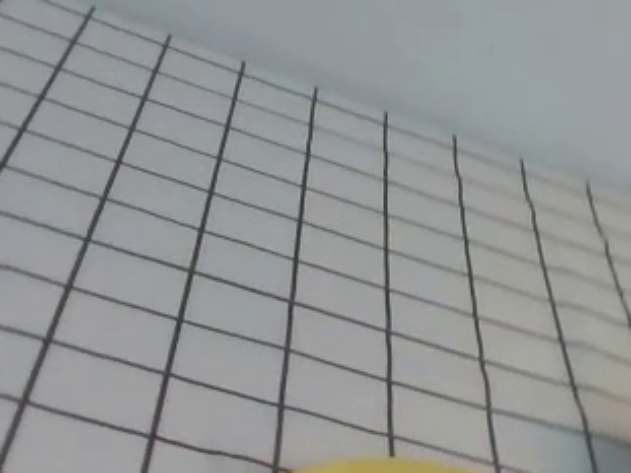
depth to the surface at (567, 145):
804 millimetres
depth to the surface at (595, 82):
778 millimetres
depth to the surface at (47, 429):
445 millimetres
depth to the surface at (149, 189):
612 millimetres
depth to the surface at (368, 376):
539 millimetres
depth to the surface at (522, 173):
796 millimetres
